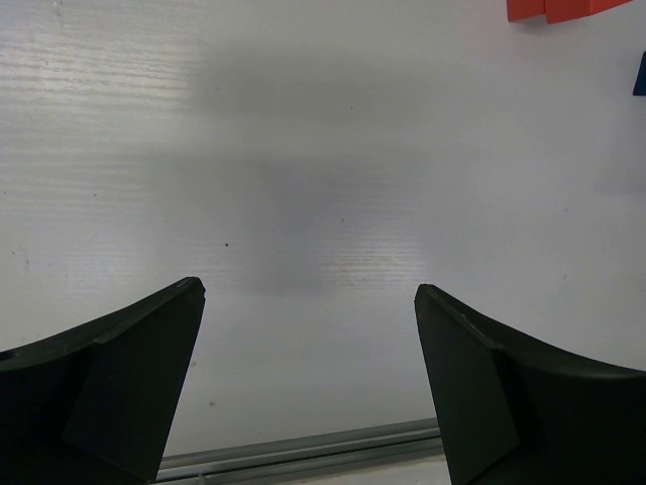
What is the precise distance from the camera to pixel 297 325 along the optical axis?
0.926ft

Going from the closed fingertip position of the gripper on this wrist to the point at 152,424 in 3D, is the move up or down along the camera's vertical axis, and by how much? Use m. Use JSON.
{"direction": "down", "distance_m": 0.033}

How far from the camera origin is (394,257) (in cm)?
28.3

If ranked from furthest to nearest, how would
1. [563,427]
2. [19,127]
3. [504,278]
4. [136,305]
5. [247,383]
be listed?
[504,278] → [247,383] → [19,127] → [136,305] → [563,427]

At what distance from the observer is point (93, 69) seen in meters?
0.198

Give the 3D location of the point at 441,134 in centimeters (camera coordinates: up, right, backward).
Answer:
(7.3, 7.8, -26.0)

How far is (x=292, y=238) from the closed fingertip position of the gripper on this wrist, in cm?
11.2

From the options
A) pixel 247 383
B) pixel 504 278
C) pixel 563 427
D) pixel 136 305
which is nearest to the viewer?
pixel 563 427

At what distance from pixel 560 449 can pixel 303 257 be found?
21.1 centimetres

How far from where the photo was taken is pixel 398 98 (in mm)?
244

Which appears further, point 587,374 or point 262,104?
point 262,104

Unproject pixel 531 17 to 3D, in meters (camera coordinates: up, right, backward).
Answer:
(0.136, 0.124, -0.233)

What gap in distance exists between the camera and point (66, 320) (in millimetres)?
238

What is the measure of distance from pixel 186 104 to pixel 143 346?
0.155 metres

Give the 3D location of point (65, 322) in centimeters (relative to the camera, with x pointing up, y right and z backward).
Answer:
(-4.6, -15.6, -23.8)

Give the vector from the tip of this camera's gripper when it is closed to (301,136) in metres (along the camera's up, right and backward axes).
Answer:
(0.082, -0.007, -0.088)

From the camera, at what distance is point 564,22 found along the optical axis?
25.5cm

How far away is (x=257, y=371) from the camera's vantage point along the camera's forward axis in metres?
0.287

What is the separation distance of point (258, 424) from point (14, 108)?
255mm

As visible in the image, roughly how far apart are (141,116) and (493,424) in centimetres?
21.4

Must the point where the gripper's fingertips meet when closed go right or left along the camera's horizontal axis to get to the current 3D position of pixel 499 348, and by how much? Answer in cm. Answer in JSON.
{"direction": "right", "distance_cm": 4.3}

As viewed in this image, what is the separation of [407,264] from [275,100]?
0.475ft

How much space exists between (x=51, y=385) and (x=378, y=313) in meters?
0.246

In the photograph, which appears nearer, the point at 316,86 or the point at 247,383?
the point at 316,86

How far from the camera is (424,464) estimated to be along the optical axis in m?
0.362

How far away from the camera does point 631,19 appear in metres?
0.267

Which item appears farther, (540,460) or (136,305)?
(136,305)
